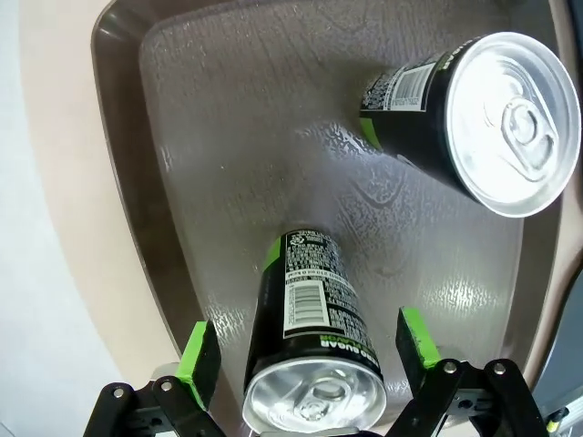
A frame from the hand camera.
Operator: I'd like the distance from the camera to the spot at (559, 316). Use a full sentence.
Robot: The spot at (559, 316) is at a depth of 250 mm.
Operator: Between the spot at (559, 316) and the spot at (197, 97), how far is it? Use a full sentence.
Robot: The straight-line distance between the spot at (197, 97) and the spot at (559, 316) is 368 mm.
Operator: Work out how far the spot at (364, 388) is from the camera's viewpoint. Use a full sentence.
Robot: From the lens, the spot at (364, 388) is about 104 mm away.
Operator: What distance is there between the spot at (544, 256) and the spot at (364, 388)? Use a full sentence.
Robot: The straight-line distance between the spot at (544, 256) and the spot at (364, 388) is 195 mm.
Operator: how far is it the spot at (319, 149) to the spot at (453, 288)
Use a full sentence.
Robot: Measured in 3D, the distance from the spot at (319, 149) to the spot at (453, 288) is 143 mm.
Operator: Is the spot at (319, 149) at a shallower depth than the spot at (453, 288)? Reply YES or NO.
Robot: YES
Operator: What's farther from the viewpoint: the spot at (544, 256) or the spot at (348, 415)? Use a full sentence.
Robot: Between the spot at (544, 256) and the spot at (348, 415), the more distant from the lens is the spot at (544, 256).
